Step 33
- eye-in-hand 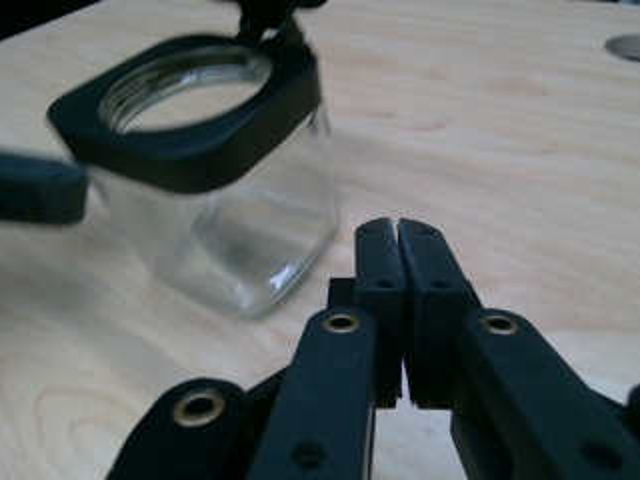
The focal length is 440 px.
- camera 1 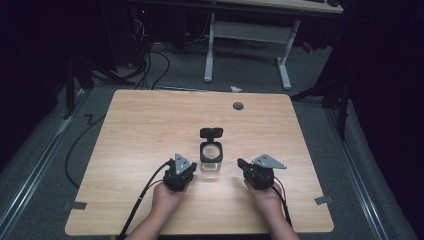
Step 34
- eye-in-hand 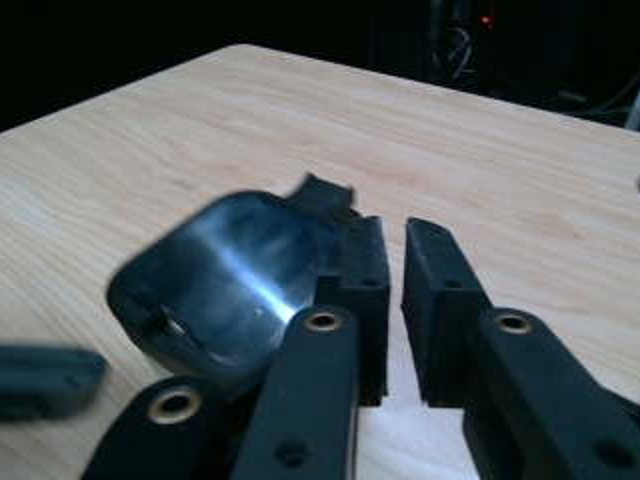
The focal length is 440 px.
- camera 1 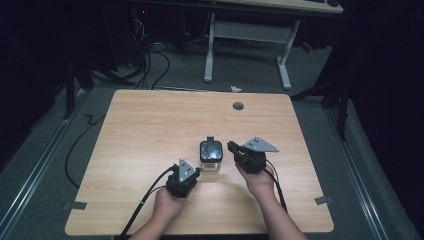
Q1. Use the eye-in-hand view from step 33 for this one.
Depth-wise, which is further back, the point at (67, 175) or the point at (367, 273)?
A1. The point at (67, 175).

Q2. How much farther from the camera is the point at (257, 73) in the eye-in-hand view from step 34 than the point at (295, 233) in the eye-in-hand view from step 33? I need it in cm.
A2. 30.7 cm.

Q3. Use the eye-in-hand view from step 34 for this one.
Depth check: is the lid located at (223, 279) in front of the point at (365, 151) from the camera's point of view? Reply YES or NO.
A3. YES.

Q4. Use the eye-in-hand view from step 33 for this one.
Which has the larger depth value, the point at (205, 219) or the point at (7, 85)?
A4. The point at (7, 85).

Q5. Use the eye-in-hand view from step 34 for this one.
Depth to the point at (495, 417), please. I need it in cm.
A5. 6.3 cm.

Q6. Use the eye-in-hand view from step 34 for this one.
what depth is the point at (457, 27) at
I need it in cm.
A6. 154.7 cm.

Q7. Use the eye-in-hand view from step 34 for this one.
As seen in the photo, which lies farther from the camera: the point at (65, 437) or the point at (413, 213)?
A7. The point at (413, 213).

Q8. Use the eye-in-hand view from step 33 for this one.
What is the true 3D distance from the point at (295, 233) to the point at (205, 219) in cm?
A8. 4.8 cm.

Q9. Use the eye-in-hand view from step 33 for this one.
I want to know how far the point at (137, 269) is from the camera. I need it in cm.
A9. 21.0 cm.

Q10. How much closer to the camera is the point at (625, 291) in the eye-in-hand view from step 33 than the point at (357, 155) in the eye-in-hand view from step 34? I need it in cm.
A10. 20.5 cm.

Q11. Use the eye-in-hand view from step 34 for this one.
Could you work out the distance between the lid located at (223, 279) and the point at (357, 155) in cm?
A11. 24.1 cm.

